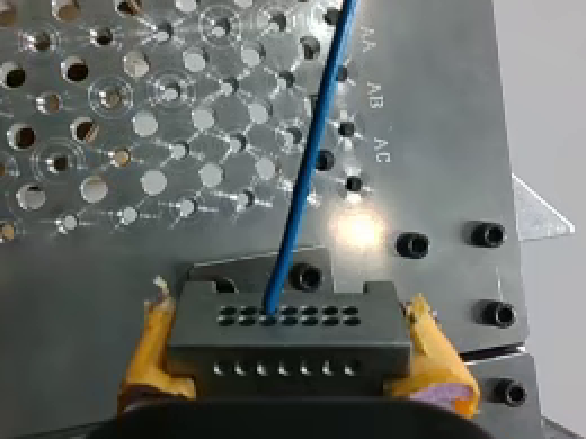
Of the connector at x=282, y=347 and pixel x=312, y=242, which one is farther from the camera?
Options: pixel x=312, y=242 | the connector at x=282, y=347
pixel x=312, y=242
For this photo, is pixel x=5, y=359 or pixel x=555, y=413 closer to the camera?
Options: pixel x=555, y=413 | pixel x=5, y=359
pixel x=5, y=359
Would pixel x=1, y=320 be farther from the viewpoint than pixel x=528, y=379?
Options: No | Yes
No
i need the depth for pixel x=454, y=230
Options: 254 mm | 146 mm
254 mm
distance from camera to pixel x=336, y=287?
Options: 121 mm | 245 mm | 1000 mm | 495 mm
245 mm
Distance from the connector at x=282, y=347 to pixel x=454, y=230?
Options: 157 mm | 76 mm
157 mm
